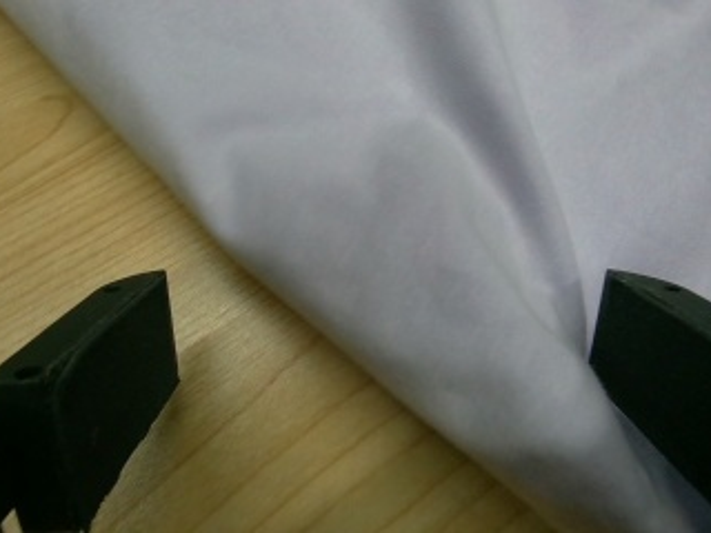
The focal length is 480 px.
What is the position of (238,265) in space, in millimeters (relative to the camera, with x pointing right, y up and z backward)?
(-28, 0, -114)

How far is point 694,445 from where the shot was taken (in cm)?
7.2

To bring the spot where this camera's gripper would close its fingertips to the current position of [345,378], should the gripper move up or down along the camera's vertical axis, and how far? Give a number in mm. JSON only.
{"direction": "down", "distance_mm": 18}

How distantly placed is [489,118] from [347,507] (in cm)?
8.8

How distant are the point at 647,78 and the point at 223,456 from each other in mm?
150

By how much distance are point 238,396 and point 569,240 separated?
0.250 ft

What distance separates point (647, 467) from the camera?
8.4cm

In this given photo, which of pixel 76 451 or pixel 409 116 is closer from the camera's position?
pixel 76 451

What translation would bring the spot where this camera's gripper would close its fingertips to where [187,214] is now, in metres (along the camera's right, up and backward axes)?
(-0.047, 0.020, -0.005)

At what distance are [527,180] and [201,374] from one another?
0.081 meters

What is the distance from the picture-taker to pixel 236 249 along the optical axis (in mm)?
108

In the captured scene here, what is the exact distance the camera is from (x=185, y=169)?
99 millimetres

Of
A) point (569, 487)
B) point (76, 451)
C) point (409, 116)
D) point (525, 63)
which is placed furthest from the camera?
point (525, 63)

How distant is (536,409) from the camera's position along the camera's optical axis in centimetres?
8.2

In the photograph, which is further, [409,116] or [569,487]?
[409,116]

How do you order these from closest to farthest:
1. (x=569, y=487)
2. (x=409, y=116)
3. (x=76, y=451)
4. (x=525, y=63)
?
(x=76, y=451) → (x=569, y=487) → (x=409, y=116) → (x=525, y=63)

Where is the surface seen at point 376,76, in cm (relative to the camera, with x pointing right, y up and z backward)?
(0.5, 4.4, -11.3)

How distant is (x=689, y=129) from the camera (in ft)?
0.426

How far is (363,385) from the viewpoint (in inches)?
4.15

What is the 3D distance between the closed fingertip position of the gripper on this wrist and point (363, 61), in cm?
5.5

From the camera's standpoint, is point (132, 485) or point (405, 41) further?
point (405, 41)

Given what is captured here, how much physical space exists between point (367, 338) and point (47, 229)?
0.272ft

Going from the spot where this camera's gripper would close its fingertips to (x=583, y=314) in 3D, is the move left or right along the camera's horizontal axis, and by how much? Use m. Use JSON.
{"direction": "right", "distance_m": 0.040}

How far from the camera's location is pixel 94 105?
12.3cm

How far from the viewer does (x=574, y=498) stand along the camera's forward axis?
0.081 metres

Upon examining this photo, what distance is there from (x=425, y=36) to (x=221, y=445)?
10.5 centimetres

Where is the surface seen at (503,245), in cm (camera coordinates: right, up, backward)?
(3.0, 0.4, -9.9)
